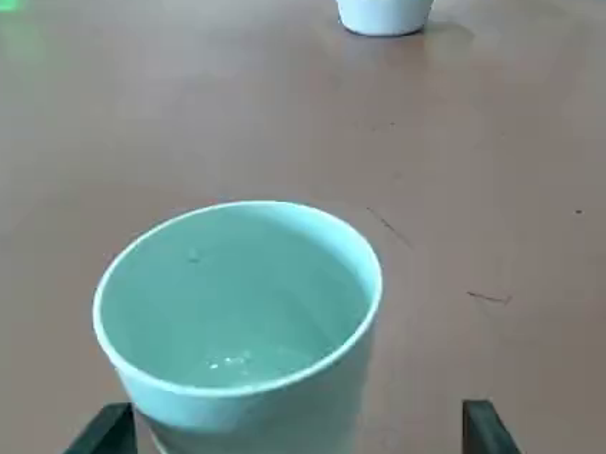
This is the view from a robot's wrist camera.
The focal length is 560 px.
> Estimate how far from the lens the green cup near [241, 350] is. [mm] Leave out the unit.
209
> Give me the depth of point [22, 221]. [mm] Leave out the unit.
331
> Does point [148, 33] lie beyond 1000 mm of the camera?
No.
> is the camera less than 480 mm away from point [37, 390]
Yes.
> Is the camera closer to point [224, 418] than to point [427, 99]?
Yes.
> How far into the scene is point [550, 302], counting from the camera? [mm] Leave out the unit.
253
